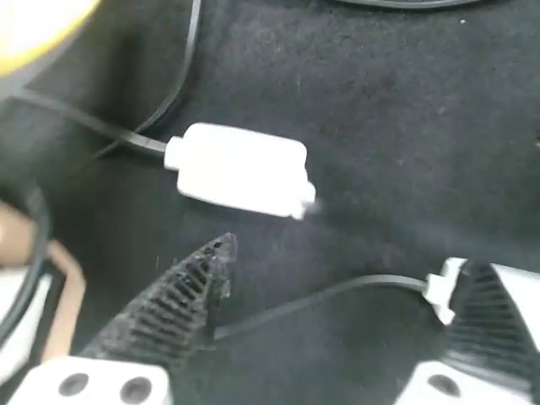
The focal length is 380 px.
Q: Ignore everything else; how wide is the flat white plug at (240, 169)? Use a full sentence.
A: The width across the flat white plug at (240, 169) works out to 1.3 inches.
Q: What's the end-to-end length of the flat white plug at (240, 169)? Use a full sentence.
A: In the real world, the longest dimension of the flat white plug at (240, 169) is about 2.5 inches.
Q: depth from camera for the flat white plug at (240, 169)
Use a full sentence.
A: Judging by eye, the flat white plug at (240, 169) is 6.0 inches from the camera.
Q: How far off is the flat white plug at (240, 169) from the smaller plug at (440, 286)? Use a full sentence.
A: The segment joining the smaller plug at (440, 286) and the flat white plug at (240, 169) has a length of 4.0 inches.
